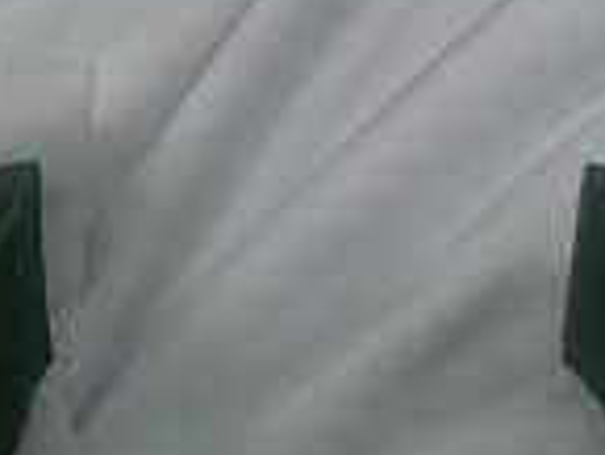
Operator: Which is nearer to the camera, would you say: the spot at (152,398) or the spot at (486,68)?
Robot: the spot at (152,398)
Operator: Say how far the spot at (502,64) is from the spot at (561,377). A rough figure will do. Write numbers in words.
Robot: four centimetres
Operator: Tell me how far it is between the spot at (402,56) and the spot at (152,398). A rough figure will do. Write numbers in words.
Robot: six centimetres
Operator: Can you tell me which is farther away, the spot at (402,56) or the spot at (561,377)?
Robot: the spot at (402,56)
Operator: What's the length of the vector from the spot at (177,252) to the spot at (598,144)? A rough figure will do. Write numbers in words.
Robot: six centimetres
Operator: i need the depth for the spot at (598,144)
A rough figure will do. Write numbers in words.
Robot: twelve centimetres
